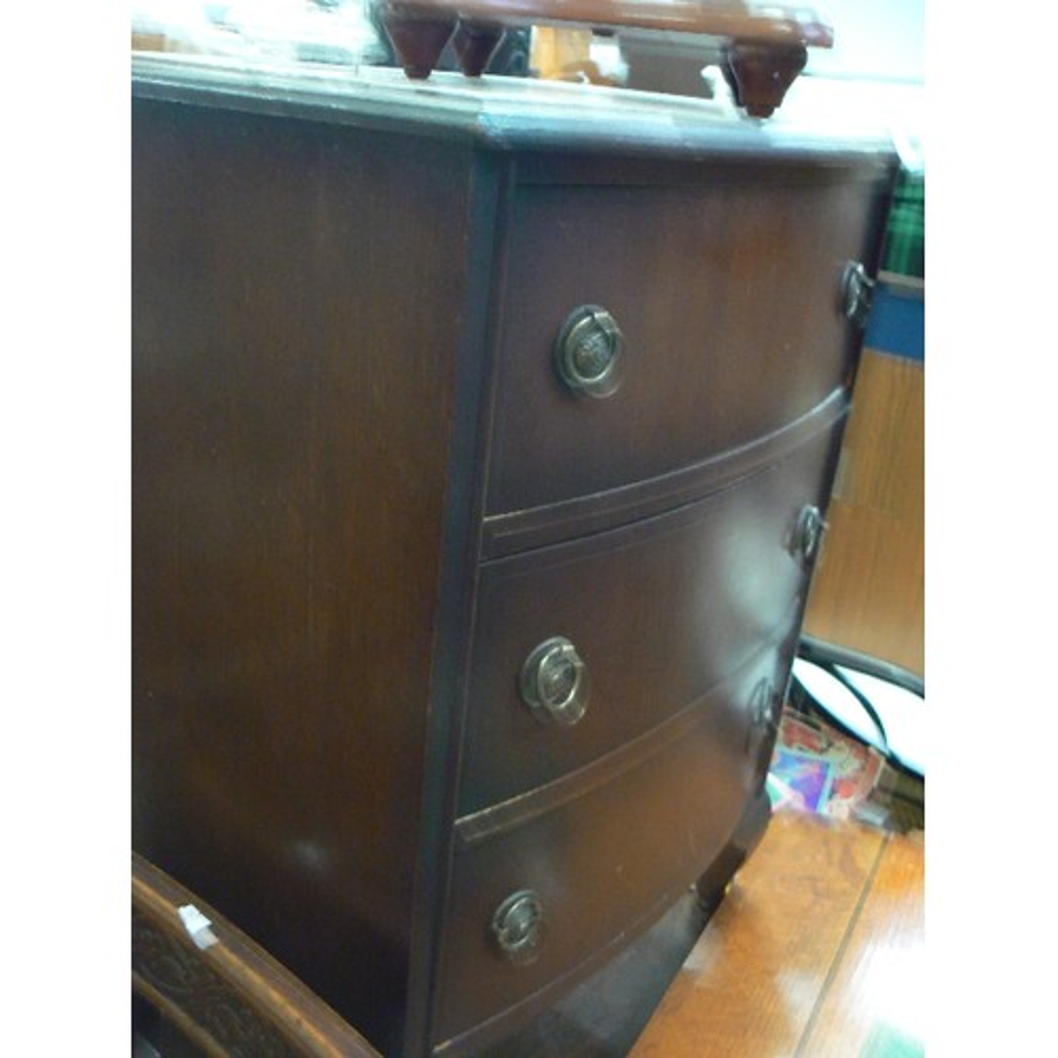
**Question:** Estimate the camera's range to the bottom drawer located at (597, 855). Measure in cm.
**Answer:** 137.4 centimetres from the camera.

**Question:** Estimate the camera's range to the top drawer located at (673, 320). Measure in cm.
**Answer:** I'd estimate 122.1 centimetres.

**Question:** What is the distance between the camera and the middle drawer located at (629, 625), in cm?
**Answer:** The camera is 130.2 centimetres from the middle drawer located at (629, 625).

